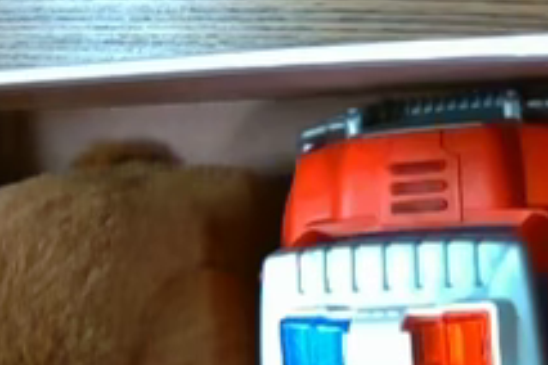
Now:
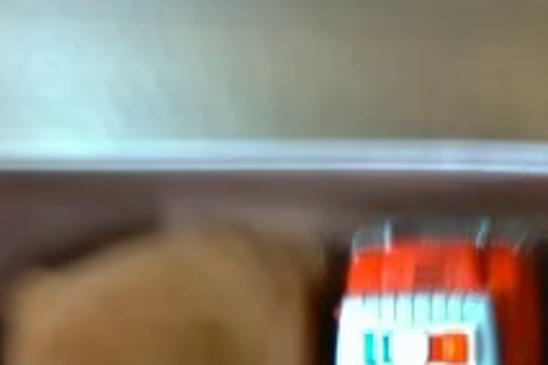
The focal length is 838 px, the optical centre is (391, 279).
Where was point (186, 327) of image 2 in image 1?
out of view
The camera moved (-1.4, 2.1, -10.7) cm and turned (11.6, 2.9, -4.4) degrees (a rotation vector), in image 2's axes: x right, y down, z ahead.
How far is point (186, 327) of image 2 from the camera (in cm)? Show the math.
Match in image 1: out of view, so can't triangulate
Depth by eye ≈ 22.3 cm
